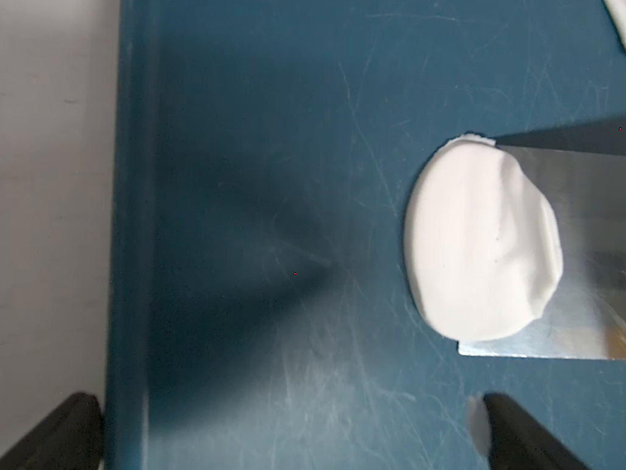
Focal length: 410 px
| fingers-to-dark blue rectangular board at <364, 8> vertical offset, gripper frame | up 7 centimetres |
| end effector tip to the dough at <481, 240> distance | 9 centimetres |
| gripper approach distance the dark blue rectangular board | 7 centimetres |
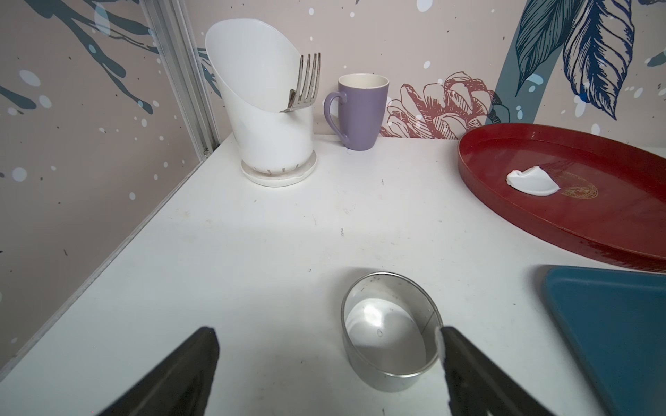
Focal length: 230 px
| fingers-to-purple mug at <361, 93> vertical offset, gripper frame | up 7 centimetres |
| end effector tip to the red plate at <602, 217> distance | 39 centimetres |
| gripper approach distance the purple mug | 32 centimetres |
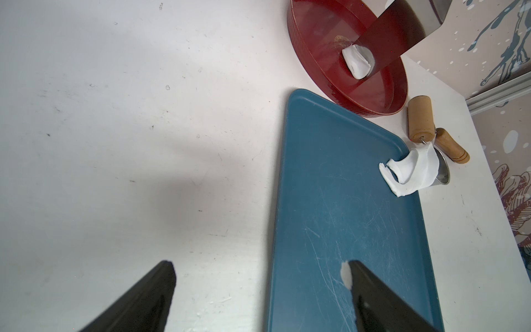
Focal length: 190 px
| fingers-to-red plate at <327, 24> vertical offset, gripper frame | up 15 centimetres |
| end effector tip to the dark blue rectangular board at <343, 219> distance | 18 centimetres |
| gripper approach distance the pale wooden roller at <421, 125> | 30 centimetres |
